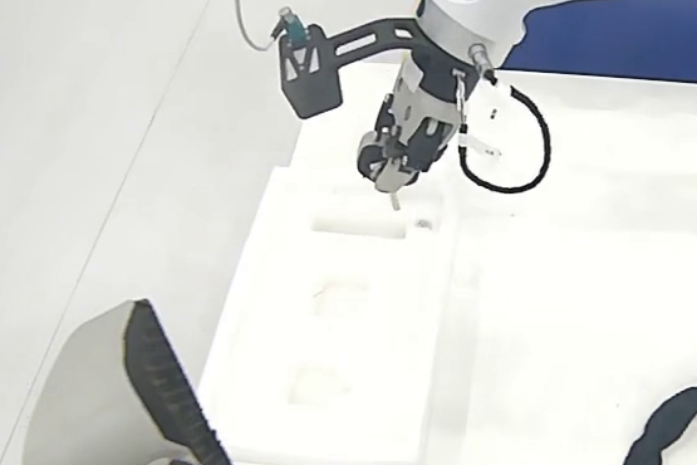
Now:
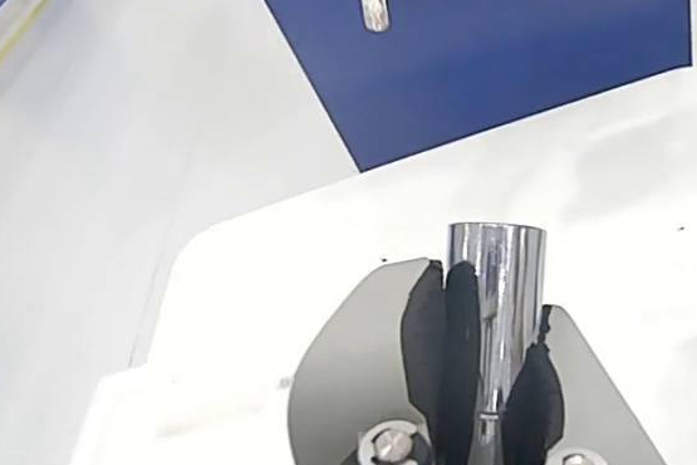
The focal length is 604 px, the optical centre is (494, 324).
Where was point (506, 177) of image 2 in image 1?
[607, 124]
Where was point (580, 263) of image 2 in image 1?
[644, 213]
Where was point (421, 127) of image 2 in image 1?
[545, 46]
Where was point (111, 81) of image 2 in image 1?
out of view
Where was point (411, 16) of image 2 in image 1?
out of view
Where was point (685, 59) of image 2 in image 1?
out of view
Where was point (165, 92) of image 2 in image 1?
out of view
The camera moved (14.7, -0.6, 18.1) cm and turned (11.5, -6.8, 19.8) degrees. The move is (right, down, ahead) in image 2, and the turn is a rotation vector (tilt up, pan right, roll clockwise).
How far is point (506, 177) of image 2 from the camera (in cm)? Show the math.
Match in image 1: (607, 124)
Lens distortion: small
Corrected for the turn = (607, 124) rotated by (-11.5, 6.8, -19.8) degrees = (621, 209)
Shift in x = 621 − 506 = 115 px
Pixels from centre = 621 − 494 = 127 px
Depth = (focal length × move right − pixels from centre × move ahead) / shift = (604 × 14.7 − 127 × 18.1) / 115 = (8878.8 − 2298.7) / 115 = 6580.1 / 115 = 57.2 cm
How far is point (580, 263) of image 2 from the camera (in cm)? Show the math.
Match in image 1: (644, 213)
Lens distortion: small
Corrected for the turn = (644, 213) rotated by (-11.5, 6.8, -19.8) degrees = (690, 275)
Shift in x = 690 − 580 = 110 px
Pixels from centre = 690 − 494 = 196 px
Depth = (focal length × move right − pixels from centre × move ahead) / shift = (604 × 14.7 − 196 × 18.1) / 110 = (8878.8 − 3547.6) / 110 = 5331.2 / 110 = 48.5 cm
